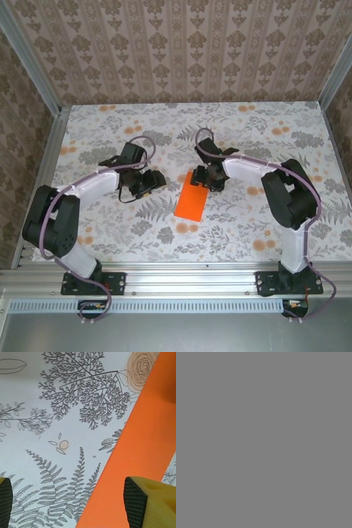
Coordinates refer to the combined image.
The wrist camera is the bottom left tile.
How much left-right adjustment before the fingers are lined up with the sheet at 156,431 (inches)?
Answer:
right 3.5
Given the gripper's current pointing direction, how far ahead of the fingertips is the sheet at 156,431 (inches)? Just the number.
Answer:
4.0
